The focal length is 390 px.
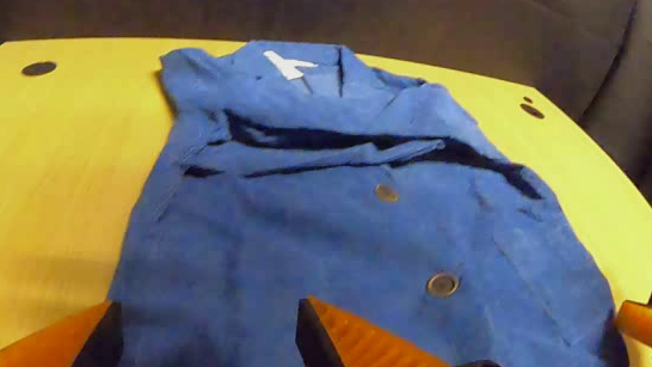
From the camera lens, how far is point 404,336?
0.776 feet

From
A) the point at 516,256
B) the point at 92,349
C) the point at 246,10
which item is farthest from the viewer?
the point at 246,10

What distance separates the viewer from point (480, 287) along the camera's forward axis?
0.883 feet

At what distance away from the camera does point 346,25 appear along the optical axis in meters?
0.627

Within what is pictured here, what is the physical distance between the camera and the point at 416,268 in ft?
0.916

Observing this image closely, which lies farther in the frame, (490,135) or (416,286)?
(490,135)

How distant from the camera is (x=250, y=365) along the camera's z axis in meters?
0.195

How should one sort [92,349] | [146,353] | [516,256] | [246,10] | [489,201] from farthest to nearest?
[246,10]
[489,201]
[516,256]
[146,353]
[92,349]

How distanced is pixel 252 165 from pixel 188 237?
0.334 ft

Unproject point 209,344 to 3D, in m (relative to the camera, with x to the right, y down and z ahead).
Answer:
(-0.061, 0.108, 0.197)

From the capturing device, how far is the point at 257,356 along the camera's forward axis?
20.0 cm

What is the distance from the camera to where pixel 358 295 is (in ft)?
0.838

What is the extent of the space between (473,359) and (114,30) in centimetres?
68.2

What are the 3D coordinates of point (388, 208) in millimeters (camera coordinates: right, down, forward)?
(55, 24, 323)

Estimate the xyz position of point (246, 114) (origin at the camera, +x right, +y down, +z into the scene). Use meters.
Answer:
(-0.073, -0.074, 0.346)

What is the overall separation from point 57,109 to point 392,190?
15.01 inches

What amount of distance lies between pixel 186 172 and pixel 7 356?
247mm

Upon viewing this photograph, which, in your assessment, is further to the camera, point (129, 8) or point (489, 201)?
point (129, 8)

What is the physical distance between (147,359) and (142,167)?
20.1 cm

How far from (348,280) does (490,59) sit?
698 millimetres

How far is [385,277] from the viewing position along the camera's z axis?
270 millimetres

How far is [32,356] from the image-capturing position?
0.248 feet

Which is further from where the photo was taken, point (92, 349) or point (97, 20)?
point (97, 20)
